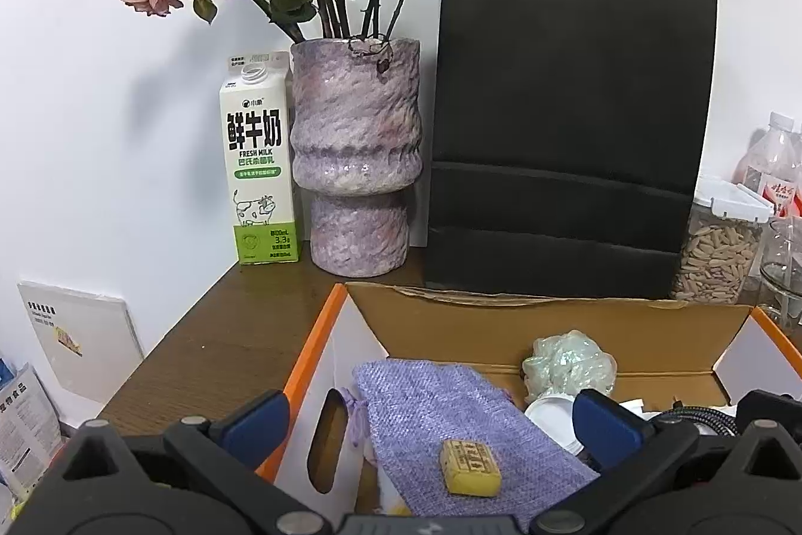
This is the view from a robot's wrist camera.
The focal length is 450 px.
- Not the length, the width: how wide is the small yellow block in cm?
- 2.5 cm.
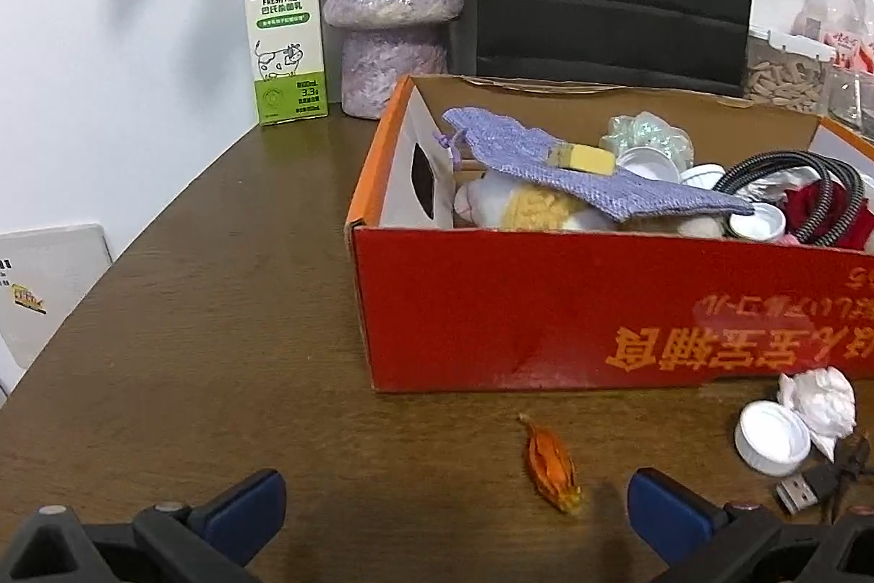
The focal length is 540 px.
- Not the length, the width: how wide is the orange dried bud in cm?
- 1.4 cm.
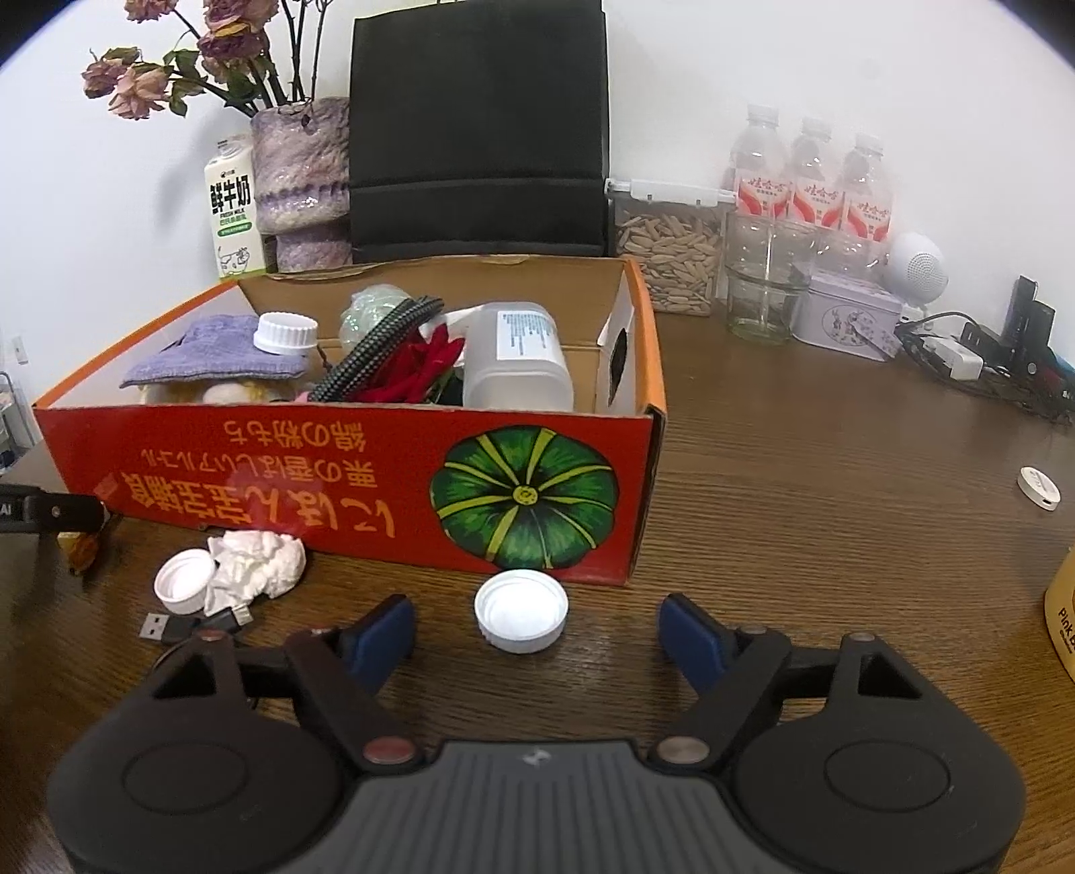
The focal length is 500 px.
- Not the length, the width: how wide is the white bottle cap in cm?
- 3.1 cm.
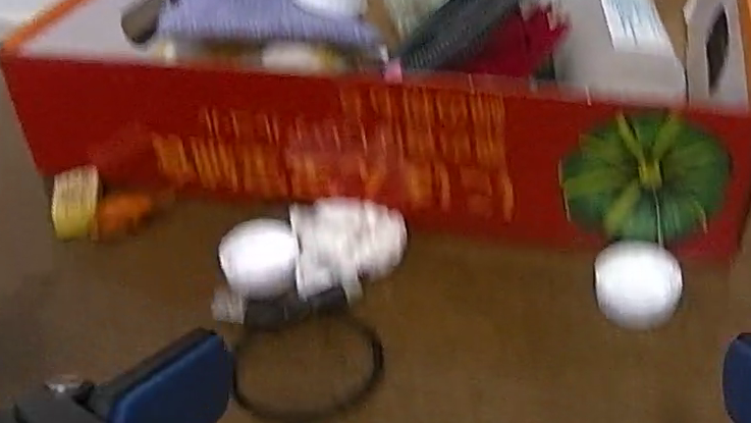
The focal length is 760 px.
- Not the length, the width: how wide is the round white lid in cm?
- 3.2 cm.
